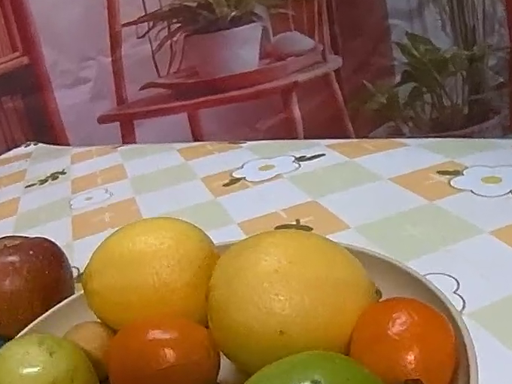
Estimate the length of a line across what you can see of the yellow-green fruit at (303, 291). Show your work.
Real size: about 5.8 cm
Endpoints: (208, 313), (368, 277)
Size in the image = sqrt((368 - 208)^2 + (313 - 277)^2) = 164 px
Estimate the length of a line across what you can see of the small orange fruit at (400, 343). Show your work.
Real size: about 3.5 cm
Endpoints: (353, 330), (456, 359)
Size in the image = sqrt((456 - 353)^2 + (359 - 330)^2) = 107 px
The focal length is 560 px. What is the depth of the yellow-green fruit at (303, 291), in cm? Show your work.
Distance = focal length * real size / size in the image = 560 * 5.8 / 164 = 19.8 cm
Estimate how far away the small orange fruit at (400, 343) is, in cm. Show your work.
Distance = focal length * real size / size in the image = 560 * 3.5 / 107 = 18.3 cm
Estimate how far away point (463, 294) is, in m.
0.26
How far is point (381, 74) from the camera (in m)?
1.08
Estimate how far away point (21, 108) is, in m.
0.86
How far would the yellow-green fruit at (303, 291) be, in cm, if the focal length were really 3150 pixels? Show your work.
Distance = focal length * real size / size in the image = 3150 * 5.8 / 164 = 111.4 cm
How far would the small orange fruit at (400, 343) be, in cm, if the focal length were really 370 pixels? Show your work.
Distance = focal length * real size / size in the image = 370 * 3.5 / 107 = 12.1 cm
